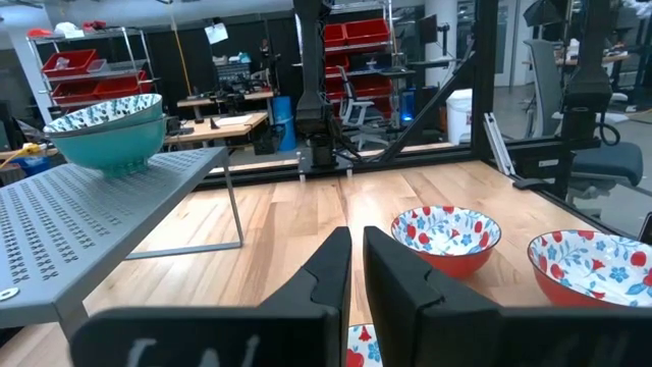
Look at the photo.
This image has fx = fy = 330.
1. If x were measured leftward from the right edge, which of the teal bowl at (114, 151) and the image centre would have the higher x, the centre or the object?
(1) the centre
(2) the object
2
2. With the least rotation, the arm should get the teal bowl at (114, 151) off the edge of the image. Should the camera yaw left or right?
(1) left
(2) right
2
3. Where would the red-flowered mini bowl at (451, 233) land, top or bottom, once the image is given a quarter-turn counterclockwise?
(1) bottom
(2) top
2
